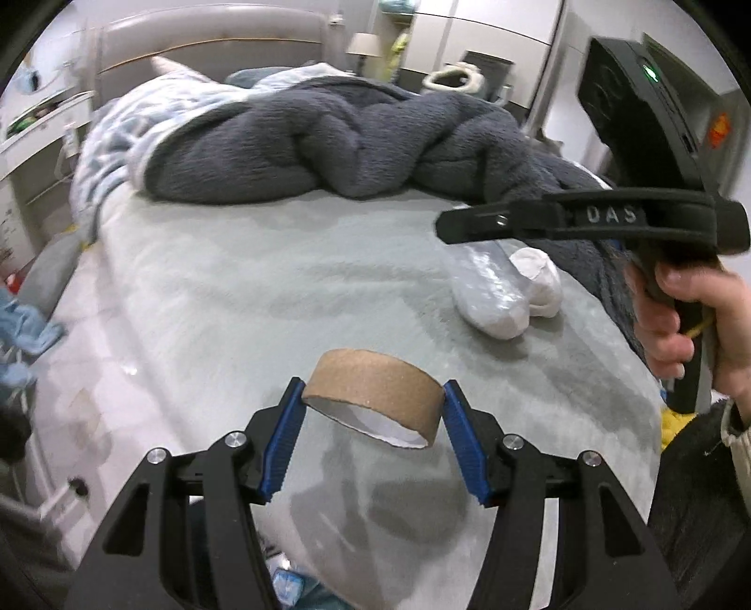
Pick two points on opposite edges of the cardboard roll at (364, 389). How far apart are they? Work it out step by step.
Physical size ≈ 4.9 cm
Endpoints: (315, 369), (439, 420)
Size in the image = √((439 - 315)² + (420 - 369)²) = 134 px
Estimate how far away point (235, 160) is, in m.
0.26
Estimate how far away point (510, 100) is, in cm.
143.3
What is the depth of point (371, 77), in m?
1.91
